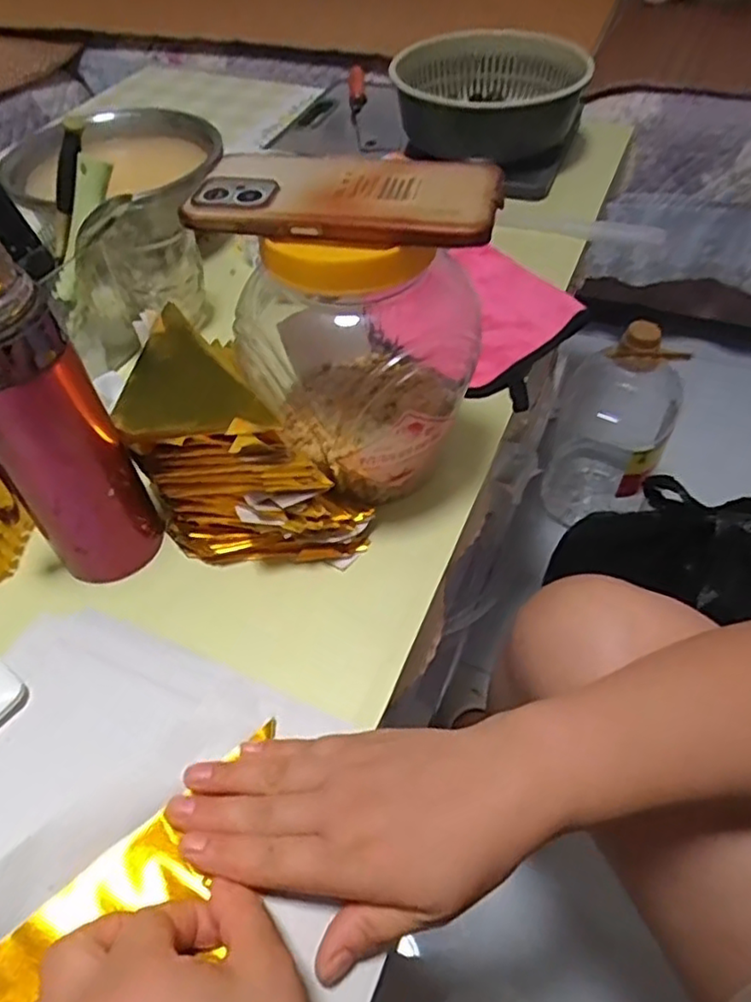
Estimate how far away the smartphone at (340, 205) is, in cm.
34.5
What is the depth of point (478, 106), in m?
0.719
